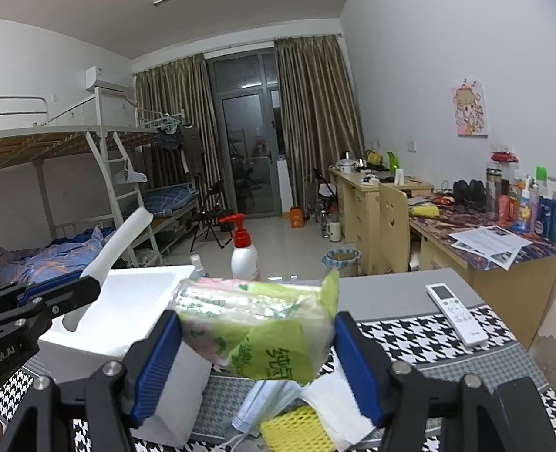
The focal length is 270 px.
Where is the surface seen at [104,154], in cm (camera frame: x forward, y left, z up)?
(175.1, 136.1, 59.8)

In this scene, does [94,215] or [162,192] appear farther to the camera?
[162,192]

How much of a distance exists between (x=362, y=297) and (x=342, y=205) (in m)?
2.372

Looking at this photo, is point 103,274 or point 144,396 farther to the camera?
point 103,274

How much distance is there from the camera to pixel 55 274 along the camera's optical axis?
1.102 m

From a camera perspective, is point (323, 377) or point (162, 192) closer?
point (323, 377)

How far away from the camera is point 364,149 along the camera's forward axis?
3612 mm

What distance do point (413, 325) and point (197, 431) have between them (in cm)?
37.4

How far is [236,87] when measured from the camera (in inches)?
145.51

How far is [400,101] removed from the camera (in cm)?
204.5

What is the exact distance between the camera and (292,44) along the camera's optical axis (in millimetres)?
3286

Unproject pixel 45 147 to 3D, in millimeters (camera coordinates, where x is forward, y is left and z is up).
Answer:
(1523, 1915, 711)

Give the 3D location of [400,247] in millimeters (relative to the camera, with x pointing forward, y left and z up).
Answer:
(1101, -549, -86)

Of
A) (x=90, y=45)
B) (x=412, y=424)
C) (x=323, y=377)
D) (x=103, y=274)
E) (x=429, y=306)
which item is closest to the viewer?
(x=412, y=424)

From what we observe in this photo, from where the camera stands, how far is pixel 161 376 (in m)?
0.078

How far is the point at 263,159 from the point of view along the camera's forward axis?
3991 mm

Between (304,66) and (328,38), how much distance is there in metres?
0.647

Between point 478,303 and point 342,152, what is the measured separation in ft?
11.641

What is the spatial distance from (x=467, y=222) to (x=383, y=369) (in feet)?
3.479

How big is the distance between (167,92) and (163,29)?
3.507ft

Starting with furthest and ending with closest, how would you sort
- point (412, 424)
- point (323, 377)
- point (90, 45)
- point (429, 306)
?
point (90, 45), point (429, 306), point (323, 377), point (412, 424)

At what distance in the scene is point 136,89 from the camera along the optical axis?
11.666 ft

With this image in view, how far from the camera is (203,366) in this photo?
1.016 feet
